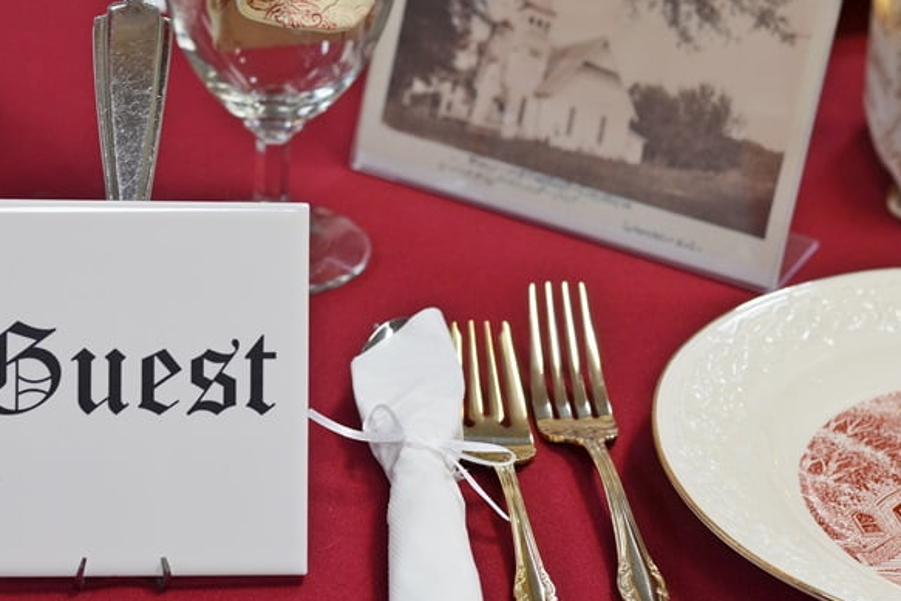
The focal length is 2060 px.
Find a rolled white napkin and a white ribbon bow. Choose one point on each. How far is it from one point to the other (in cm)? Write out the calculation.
Rolled white napkin: at (424, 496), depth: about 58.9 cm
White ribbon bow: at (441, 447), depth: about 60.5 cm
Gap across the image: about 1.4 cm
Depth gap = 60.5 - 58.9 = 1.6 cm
Straight-line distance = sqrt(gap across the image^2 + depth gap^2) = sqrt(1.4^2 + 1.6^2) = 2.1 cm
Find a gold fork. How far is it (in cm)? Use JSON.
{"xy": [594, 434], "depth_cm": 64.6}
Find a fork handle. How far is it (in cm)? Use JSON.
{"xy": [643, 590], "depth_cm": 58.5}
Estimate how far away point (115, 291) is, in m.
0.565
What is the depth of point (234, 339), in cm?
57.0
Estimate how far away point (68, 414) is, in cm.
56.8
